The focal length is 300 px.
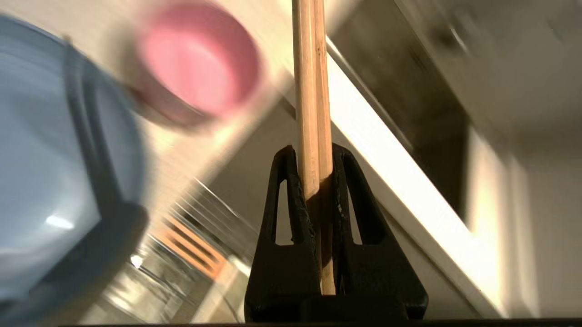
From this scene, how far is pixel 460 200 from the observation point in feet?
2.188

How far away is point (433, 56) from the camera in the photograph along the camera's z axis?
32.20 inches

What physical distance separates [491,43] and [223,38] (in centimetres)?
82.0

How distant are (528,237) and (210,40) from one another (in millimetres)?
781

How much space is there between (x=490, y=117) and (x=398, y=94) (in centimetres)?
31.8

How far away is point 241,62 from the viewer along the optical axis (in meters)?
0.302

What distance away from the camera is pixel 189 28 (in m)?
0.287

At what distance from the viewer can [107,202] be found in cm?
22.3

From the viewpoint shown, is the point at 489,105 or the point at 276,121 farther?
the point at 489,105

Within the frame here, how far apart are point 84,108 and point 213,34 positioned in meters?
0.137

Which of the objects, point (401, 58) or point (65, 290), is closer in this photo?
point (65, 290)

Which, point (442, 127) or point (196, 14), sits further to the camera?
point (442, 127)

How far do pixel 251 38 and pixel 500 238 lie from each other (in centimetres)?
72.6

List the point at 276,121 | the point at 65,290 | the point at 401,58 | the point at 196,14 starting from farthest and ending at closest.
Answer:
the point at 401,58
the point at 276,121
the point at 196,14
the point at 65,290

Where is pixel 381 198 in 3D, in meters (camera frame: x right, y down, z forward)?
(0.155, 0.053, 0.503)

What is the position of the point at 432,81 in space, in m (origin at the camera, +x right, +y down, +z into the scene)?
(0.400, -0.244, 0.834)

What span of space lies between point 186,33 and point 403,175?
0.403m

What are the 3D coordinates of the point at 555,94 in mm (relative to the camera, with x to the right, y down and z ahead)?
(738, -203, 819)

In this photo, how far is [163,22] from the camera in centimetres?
26.5

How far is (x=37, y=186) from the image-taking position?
0.668ft

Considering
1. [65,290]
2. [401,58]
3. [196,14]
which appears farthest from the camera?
[401,58]

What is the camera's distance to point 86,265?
0.663 feet

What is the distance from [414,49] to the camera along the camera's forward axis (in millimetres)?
805
